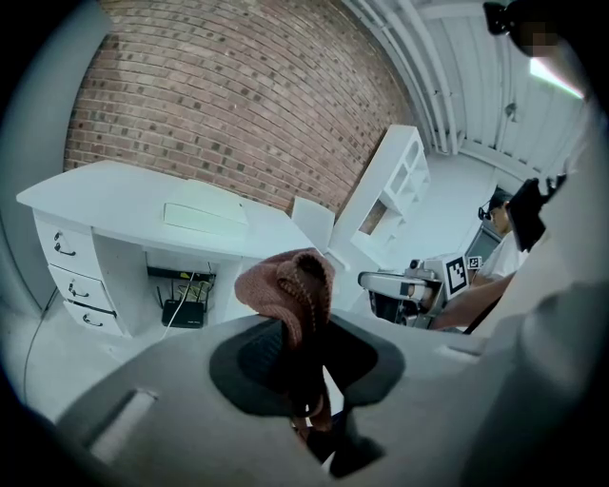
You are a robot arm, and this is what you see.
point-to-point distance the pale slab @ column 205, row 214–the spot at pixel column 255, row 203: 0.570 m
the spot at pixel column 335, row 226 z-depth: 1.345 m
